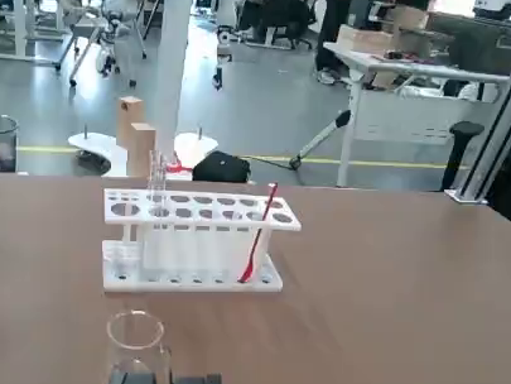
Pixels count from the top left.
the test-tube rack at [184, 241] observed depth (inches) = 22
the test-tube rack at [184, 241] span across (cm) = 12
